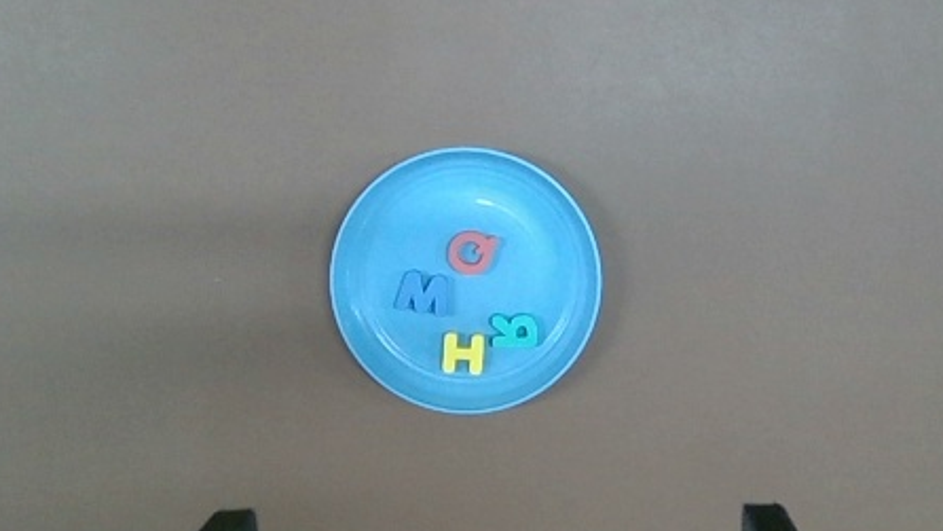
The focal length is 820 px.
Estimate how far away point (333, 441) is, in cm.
63.3
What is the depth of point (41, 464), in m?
0.63
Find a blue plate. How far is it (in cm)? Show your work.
Location: (464, 257)
Opposite edges: (330, 281), (601, 281)
Apparent span = 601 − 330 = 271 px
True span ≈ 19.7 cm
Depth = focal length × true span ÷ apparent span = 820 × 19.7 ÷ 271 = 59.6 cm
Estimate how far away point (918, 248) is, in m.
0.62
